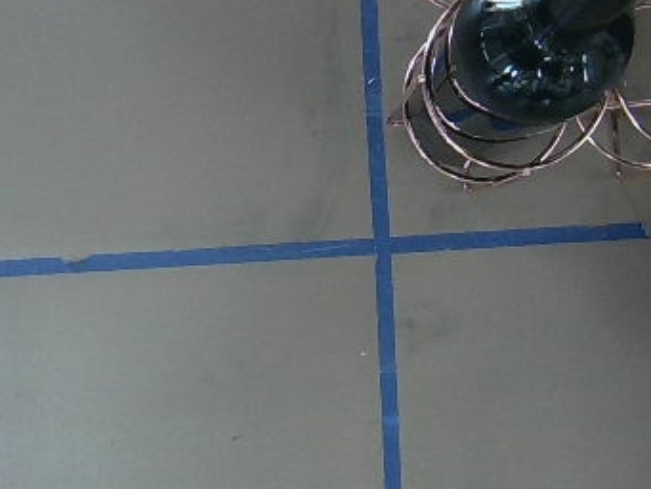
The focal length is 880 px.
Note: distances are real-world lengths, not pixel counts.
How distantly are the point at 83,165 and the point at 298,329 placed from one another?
161 millimetres

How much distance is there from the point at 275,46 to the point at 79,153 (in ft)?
0.433

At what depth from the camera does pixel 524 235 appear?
53.2 centimetres

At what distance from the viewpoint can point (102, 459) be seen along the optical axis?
20.29 inches

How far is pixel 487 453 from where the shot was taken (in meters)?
0.528

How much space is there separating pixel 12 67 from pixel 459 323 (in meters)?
0.305

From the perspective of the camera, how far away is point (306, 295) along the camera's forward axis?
0.524 m

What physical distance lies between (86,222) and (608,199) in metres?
0.308

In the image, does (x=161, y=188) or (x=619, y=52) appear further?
(x=161, y=188)

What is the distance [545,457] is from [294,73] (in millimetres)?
271

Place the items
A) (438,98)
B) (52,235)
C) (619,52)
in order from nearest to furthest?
1. (619,52)
2. (438,98)
3. (52,235)

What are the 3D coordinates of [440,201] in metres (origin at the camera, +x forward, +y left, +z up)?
(0.529, -0.067, 0.025)

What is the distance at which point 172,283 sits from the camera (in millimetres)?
520

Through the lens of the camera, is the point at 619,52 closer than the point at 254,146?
Yes

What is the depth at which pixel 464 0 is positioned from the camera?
14.80 inches

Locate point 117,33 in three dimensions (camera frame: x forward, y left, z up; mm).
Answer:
(521, 123, 124)

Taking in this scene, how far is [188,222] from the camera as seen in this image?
521 mm

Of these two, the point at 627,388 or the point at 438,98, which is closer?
the point at 438,98

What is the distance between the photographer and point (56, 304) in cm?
51.6

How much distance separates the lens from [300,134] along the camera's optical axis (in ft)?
1.725

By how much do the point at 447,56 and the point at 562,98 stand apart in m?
0.054

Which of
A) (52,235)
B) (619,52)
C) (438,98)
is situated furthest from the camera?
(52,235)

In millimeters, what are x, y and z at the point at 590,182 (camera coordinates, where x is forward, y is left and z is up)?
(534, -155, 36)
